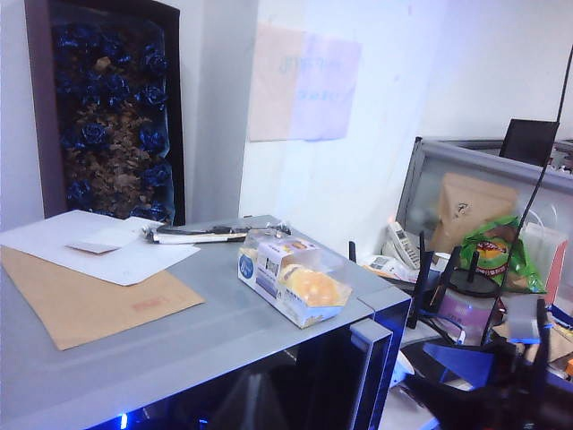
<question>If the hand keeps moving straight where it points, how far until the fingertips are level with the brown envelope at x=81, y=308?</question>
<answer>Approx. 0.24 meters</answer>
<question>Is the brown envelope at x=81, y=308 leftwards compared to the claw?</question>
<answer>Yes</answer>
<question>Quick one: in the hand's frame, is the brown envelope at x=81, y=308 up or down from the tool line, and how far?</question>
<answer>Down by 0.19 meters</answer>
